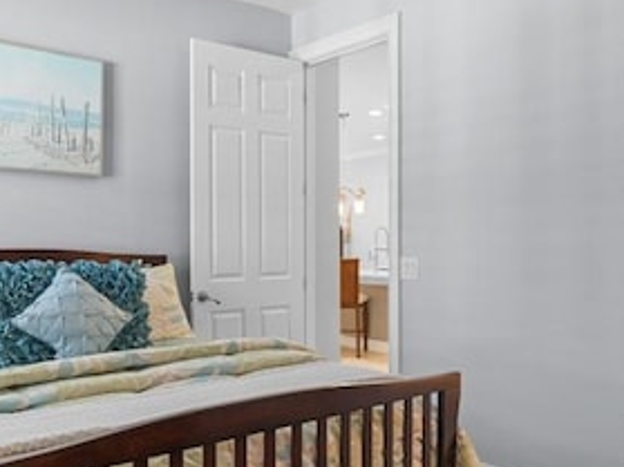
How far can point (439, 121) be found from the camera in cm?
340

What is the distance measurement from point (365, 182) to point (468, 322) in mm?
5984

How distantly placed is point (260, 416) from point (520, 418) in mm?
1883

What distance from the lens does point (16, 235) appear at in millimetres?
3278

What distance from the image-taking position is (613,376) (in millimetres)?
2687

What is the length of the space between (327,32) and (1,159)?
200 cm

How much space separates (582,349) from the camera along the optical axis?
2.80 metres

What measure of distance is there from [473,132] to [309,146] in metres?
1.32

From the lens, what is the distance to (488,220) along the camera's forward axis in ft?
10.4

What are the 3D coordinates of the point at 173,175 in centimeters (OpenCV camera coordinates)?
(-78, -33, 382)

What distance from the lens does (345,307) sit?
286 inches

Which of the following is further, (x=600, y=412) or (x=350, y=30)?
(x=350, y=30)

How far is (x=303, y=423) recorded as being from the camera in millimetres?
1683

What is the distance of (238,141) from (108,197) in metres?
0.79

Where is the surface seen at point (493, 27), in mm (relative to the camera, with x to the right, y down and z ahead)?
(867, -979, 3151)

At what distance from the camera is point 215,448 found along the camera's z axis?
5.09 feet

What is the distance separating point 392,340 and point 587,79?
1.66 m

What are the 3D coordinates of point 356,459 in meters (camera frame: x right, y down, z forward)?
(0.13, 0.64, 1.88)

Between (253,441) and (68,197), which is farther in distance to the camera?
(68,197)

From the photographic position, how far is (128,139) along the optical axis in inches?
144

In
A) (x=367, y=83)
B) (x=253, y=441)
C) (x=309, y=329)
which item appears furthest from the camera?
(x=367, y=83)

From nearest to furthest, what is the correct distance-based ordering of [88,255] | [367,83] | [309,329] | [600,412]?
[600,412], [88,255], [309,329], [367,83]
